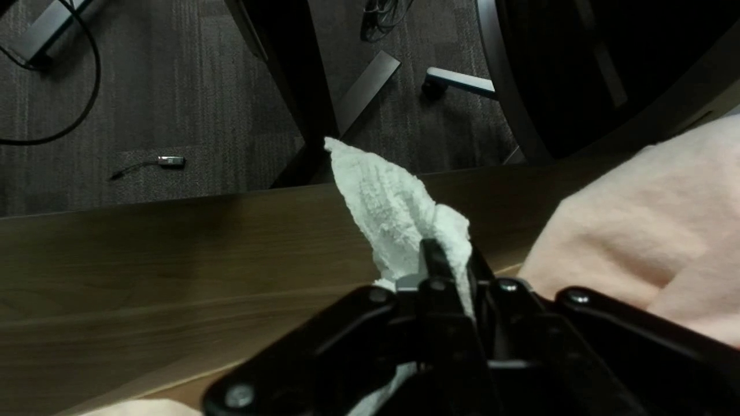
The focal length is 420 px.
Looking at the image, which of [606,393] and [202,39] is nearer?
[606,393]

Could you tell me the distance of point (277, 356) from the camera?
3.76 inches

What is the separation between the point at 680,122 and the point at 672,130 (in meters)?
0.020

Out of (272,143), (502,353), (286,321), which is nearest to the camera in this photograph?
(502,353)

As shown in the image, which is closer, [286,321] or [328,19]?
[286,321]

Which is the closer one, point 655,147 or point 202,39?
point 655,147

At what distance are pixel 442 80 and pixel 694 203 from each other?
3.356 ft

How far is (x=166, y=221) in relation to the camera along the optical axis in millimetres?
441

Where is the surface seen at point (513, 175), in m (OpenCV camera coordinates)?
(0.150, -0.037, 0.450)

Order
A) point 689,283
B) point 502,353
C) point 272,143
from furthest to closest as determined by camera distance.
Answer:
point 272,143 > point 689,283 > point 502,353

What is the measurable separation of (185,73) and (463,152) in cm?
83.9

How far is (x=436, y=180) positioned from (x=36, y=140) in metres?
1.277

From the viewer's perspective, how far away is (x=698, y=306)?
0.151 metres

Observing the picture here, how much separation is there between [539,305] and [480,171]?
0.348 m

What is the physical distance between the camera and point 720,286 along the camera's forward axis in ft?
0.492

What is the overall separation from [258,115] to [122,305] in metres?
0.879

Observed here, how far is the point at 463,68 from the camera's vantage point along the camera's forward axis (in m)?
1.233

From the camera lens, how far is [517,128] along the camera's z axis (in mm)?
689

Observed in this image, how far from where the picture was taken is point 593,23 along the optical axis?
1.742 feet

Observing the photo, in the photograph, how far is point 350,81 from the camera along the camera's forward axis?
122.8 centimetres

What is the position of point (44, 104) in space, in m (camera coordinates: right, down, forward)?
(-0.944, -0.305, 1.226)

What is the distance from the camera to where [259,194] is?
0.447 m

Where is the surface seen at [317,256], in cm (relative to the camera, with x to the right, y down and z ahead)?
(-5.6, 4.7, 43.6)
